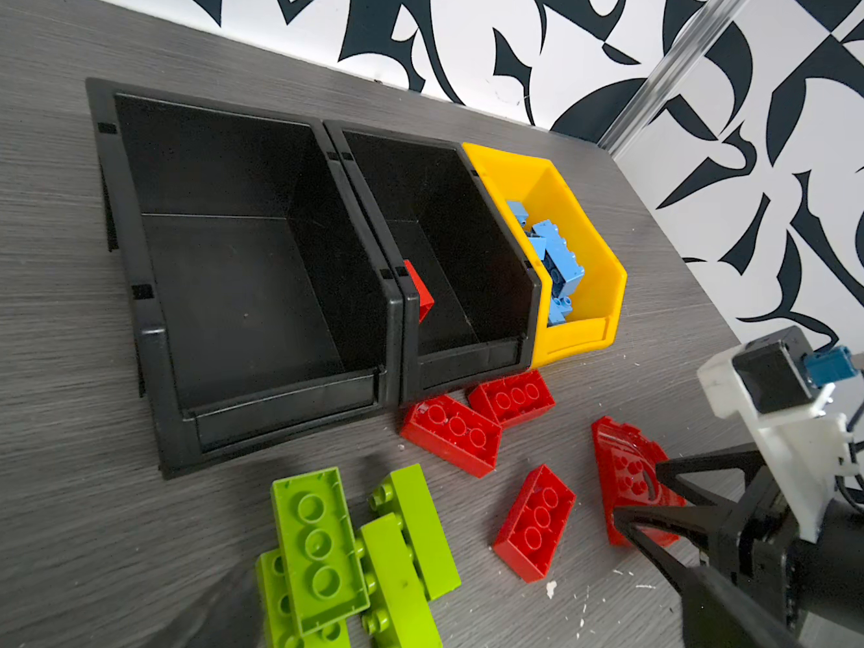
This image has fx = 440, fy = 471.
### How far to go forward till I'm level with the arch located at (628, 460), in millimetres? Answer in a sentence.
Along the gripper's pointing direction, the arch located at (628, 460) lies ahead of the fingertips by 221 mm.

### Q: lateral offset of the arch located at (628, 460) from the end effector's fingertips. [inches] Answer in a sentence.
Lining my fingers up with the arch located at (628, 460) takes a sideways move of 5.5 in right.

